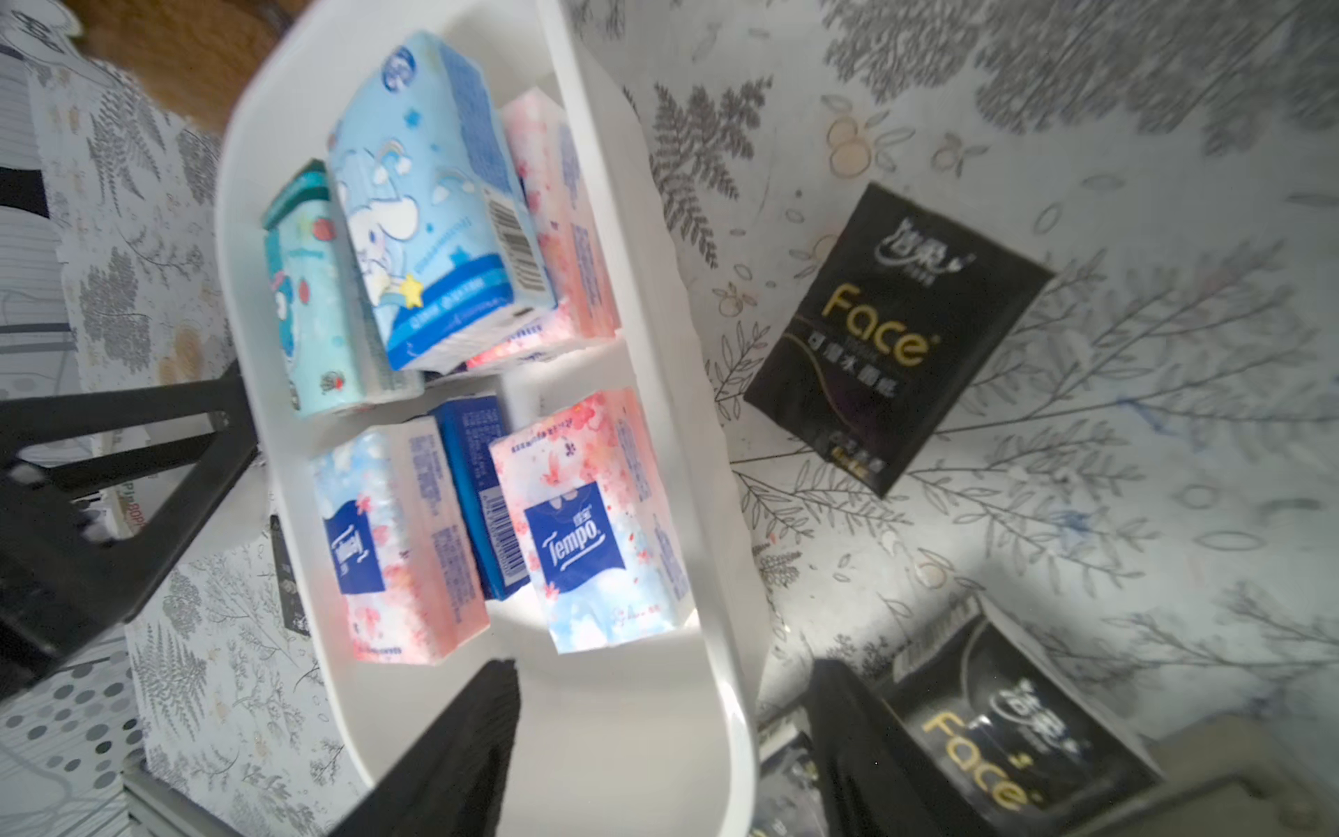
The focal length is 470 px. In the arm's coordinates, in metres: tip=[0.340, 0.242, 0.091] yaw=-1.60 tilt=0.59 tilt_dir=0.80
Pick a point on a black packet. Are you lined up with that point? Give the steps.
Black packet: pixel (918, 294)
Where the gripper would land: (763, 558)
Offset right in the picture ≈ 0.044 m
Offset up in the picture ≈ 0.076 m
Picture right, in the arm's axes = (cos(yaw), sin(yaw)) = (cos(-1.60), sin(-1.60)) = (-0.029, -1.000)
Picture up, in the arm's axes = (-sin(yaw), cos(yaw)) = (1.000, -0.029)
Move = offset right · picture right + offset up · picture up = 0.044 · (-0.029, -1.000) + 0.076 · (1.000, -0.029) = (0.075, -0.046) m
New position = tip + move = (0.340, 0.242) + (0.075, -0.046) = (0.415, 0.196) m
Length of the move = √(0.075² + (-0.046)²) = 0.088 m
Lined up (within 0.02 m)? 0.088 ≥ 0.02, so no
